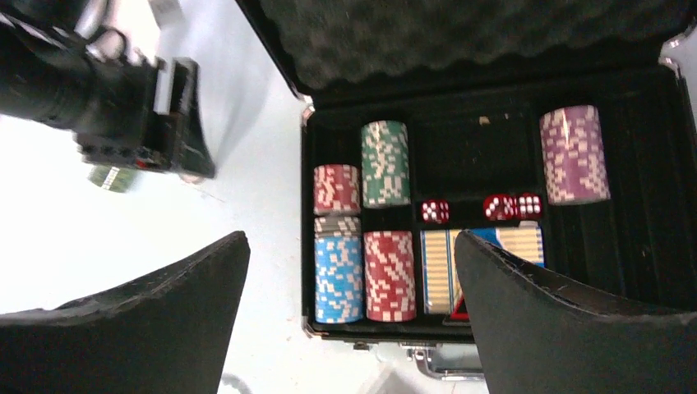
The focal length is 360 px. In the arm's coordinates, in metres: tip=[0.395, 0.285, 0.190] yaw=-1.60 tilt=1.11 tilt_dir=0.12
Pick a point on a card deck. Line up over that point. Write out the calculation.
Card deck: at (440, 272)
Going straight down, the gripper lands at: (400, 253)
Gap right in the picture: about 0.028 m
Gap up in the picture: about -0.015 m
Picture right, in the arm's axes = (cos(yaw), sin(yaw)) = (cos(-1.60), sin(-1.60)) = (-0.029, -1.000)
Picture up, in the arm's axes = (-sin(yaw), cos(yaw)) = (1.000, -0.029)
Move = gap right * picture right + gap up * picture up = 0.028 * (-0.029, -1.000) + (-0.015) * (1.000, -0.029) = (-0.016, -0.028) m
New position = tip + move = (0.395, 0.285) + (-0.016, -0.028) = (0.379, 0.257) m
Length of the move = sqrt((-0.016)^2 + (-0.028)^2) = 0.032 m
Lined up to begin with (within 0.02 m)? 0.032 >= 0.02, so no
